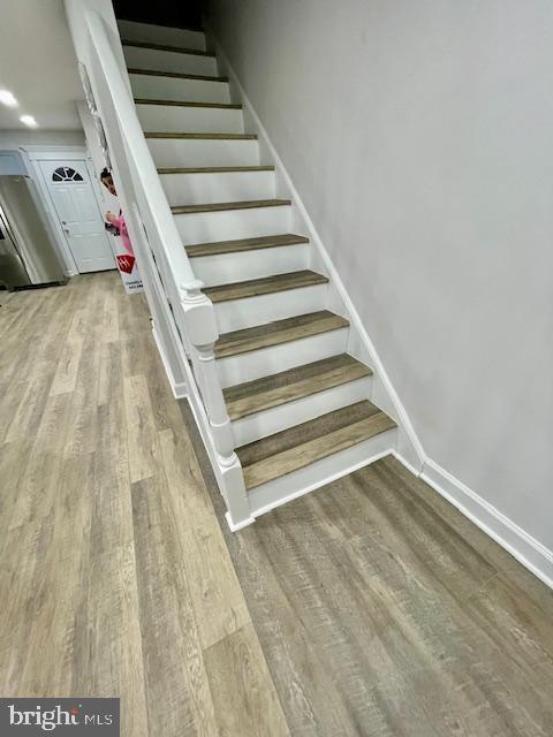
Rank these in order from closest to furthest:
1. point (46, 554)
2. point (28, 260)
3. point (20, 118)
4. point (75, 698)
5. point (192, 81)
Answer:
point (75, 698)
point (46, 554)
point (192, 81)
point (20, 118)
point (28, 260)

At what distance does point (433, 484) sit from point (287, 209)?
72.7 inches

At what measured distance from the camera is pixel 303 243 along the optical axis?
1.96 m

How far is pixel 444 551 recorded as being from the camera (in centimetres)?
124

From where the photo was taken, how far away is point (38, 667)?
0.99 m

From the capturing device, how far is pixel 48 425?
2.09 metres

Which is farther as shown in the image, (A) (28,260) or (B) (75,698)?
(A) (28,260)

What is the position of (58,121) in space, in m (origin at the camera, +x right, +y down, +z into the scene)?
(-3.40, -3.85, 4.84)

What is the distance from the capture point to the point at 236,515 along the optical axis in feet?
4.46

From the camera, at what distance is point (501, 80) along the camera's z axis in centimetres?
88

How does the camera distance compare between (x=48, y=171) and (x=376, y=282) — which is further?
(x=48, y=171)

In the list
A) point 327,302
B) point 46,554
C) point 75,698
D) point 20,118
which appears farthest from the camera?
point 20,118

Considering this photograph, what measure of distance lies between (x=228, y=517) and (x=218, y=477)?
19 centimetres

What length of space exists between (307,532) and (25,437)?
6.20ft

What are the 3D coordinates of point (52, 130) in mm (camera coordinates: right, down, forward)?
(-3902, -4142, 5418)

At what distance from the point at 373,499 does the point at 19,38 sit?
4.05 meters

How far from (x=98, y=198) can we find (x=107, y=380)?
5.35m

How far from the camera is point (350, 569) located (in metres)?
1.20

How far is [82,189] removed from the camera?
602 centimetres

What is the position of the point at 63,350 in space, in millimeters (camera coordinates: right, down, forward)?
(-2136, -179, 3127)

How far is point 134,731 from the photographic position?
0.86 m

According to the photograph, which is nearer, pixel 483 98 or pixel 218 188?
pixel 483 98

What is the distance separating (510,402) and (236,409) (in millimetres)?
1075
